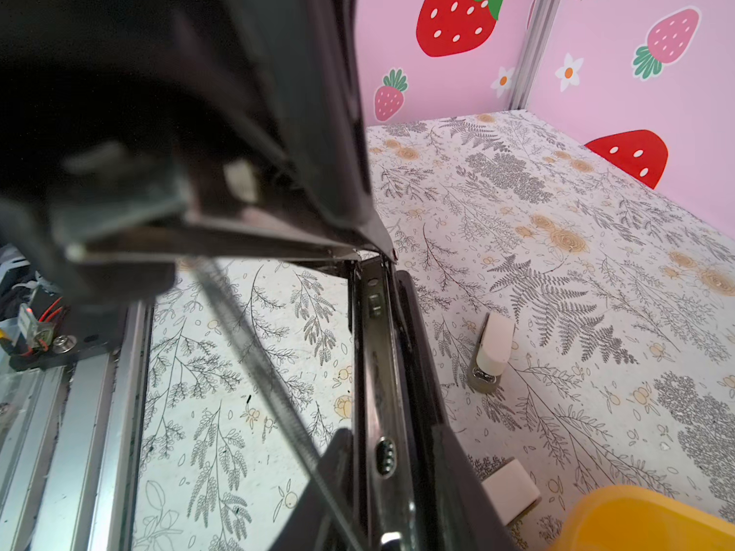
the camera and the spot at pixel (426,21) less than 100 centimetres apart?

yes

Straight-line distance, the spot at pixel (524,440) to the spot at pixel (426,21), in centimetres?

about 65.2 centimetres

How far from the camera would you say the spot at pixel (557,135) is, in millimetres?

about 617 millimetres

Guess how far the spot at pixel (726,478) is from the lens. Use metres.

about 0.228 metres

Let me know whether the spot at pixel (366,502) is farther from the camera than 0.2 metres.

no

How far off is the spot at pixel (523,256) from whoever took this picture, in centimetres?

about 38.2 centimetres

